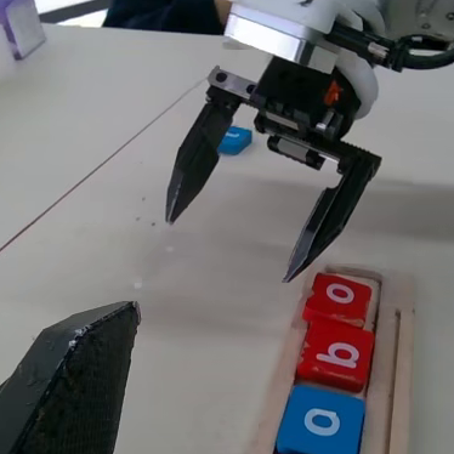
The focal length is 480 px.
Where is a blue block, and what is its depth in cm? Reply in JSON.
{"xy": [322, 425], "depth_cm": 18.9}
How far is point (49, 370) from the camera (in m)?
0.067
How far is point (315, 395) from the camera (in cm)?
20.0
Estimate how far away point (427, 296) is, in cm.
25.8
